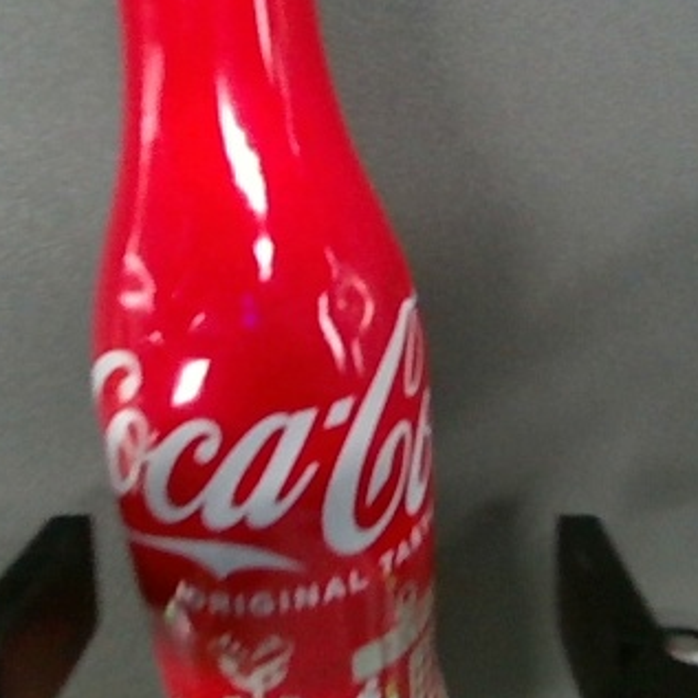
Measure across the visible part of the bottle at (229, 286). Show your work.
True span ~ 4.3 cm
Endpoints: (100, 294), (408, 275)
Span in pixels = sqrt((408 - 100)**2 + (294 - 275)**2) = 309 px
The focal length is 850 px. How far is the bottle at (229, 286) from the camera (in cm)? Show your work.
Distance = focal length * true span / span in pixels = 850 * 4.3 / 309 = 11.8 cm
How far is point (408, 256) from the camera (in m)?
0.155
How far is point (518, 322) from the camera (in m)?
0.157
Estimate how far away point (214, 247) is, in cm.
10.8
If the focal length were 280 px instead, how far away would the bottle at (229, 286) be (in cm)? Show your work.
Distance = focal length * true span / span in pixels = 280 * 4.3 / 309 = 3.9 cm
